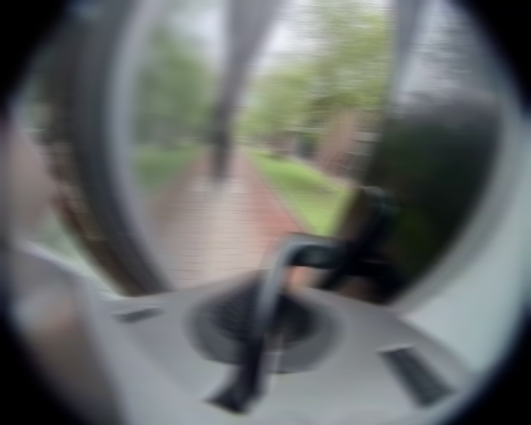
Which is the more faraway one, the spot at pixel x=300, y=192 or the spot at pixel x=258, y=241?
The spot at pixel x=300, y=192.

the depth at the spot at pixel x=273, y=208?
Approximately 2.50m.

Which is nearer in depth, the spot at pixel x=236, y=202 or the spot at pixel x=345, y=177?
The spot at pixel x=236, y=202.

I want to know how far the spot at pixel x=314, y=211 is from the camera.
Approximately 2.65m.

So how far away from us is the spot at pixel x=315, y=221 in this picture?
Approximately 2.36m.

